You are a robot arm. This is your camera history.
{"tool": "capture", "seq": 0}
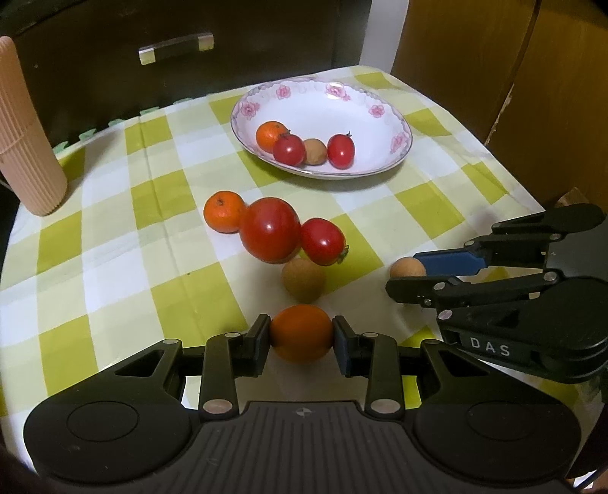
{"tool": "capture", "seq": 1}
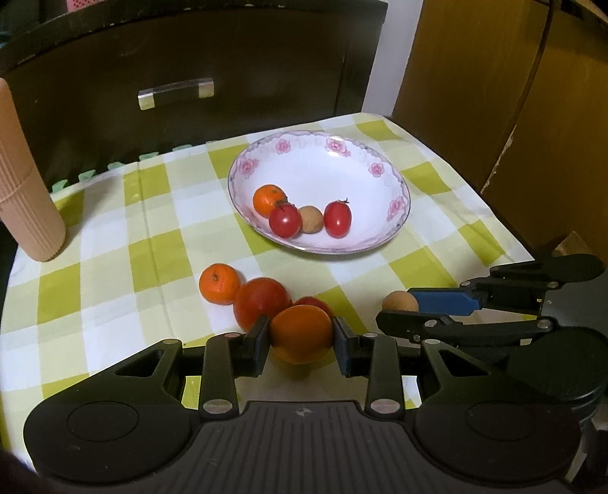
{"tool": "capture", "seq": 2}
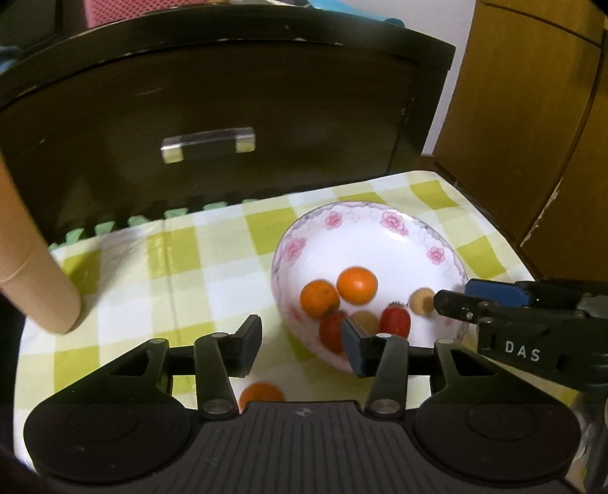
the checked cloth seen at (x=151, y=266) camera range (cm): 25.1
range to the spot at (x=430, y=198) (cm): 34.8
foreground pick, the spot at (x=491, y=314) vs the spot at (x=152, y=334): spot at (x=491, y=314)
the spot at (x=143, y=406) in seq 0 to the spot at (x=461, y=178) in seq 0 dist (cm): 33.6
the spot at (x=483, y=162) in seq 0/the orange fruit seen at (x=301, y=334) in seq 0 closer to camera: orange fruit seen at (x=301, y=334) in seq 0
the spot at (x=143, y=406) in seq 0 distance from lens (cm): 5.5
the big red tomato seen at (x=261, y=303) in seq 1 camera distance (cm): 18.3
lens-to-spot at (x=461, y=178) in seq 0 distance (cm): 27.7
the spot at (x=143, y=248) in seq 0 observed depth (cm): 19.7
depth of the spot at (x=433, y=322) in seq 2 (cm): 23.2
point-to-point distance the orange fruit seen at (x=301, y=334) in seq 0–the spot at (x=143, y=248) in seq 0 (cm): 14.6
